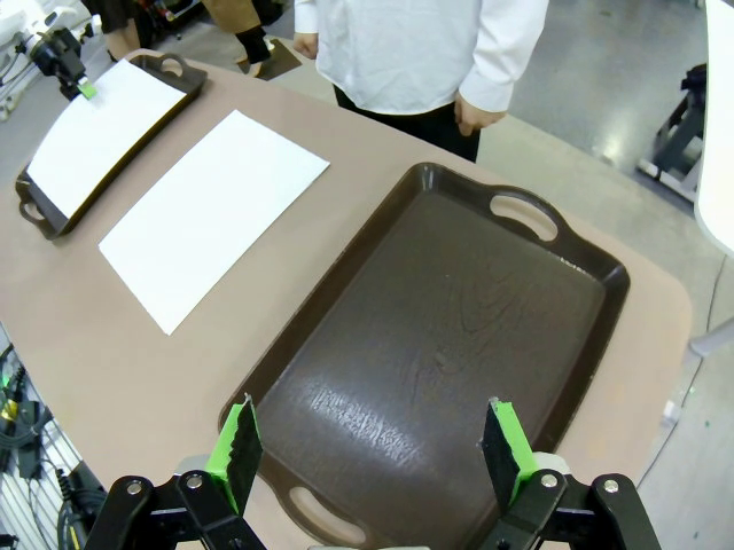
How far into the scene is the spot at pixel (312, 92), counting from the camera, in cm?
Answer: 184.4
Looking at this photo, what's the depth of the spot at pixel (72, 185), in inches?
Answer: 22.9
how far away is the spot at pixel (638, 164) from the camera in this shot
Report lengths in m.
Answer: 1.580
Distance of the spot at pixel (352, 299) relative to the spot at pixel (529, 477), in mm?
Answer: 353
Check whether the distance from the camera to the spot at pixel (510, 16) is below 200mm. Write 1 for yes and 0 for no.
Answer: 0
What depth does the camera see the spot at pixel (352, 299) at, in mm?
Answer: 440
